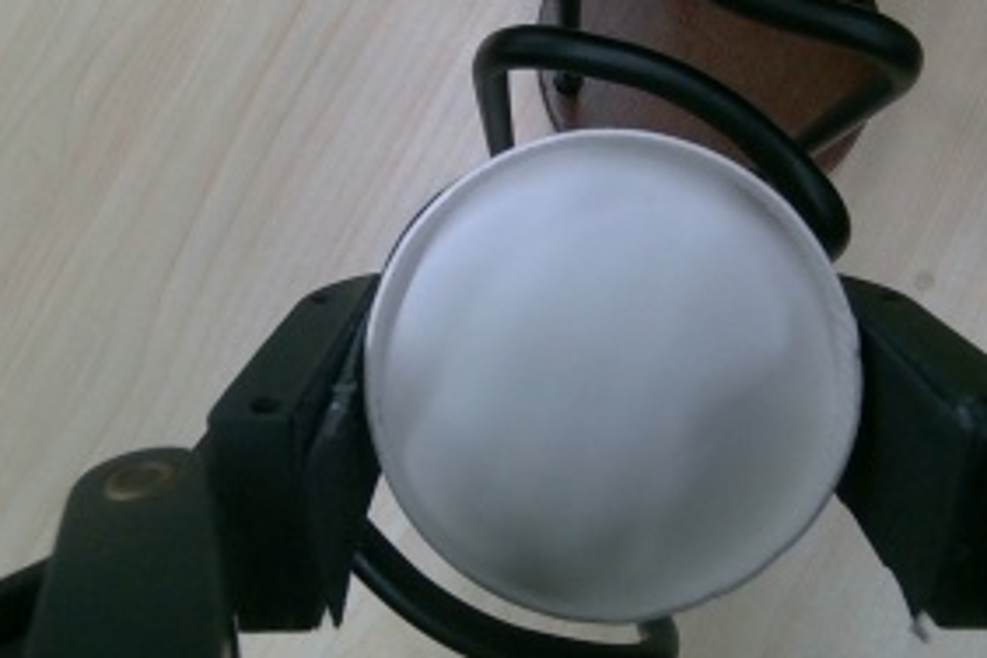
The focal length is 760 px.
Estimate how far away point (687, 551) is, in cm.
8.2
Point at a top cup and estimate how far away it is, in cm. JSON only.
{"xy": [607, 439], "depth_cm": 8.3}
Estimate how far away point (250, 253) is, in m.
0.24
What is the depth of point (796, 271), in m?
0.08
